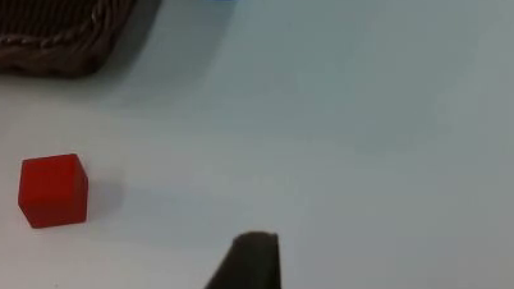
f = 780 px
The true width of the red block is 3.6 cm.
